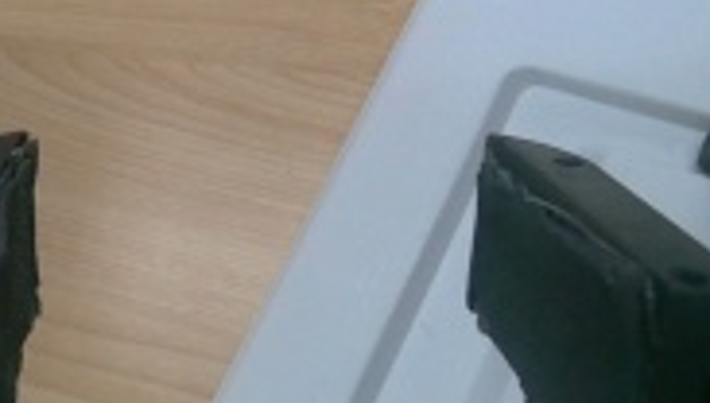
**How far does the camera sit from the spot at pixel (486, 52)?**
about 25 cm

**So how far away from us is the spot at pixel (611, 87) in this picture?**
about 24 cm

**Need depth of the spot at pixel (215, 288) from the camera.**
about 27 cm

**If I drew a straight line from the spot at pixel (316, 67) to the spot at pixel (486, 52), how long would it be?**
about 6 cm

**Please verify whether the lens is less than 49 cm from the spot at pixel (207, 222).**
yes

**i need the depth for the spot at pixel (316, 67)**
about 29 cm

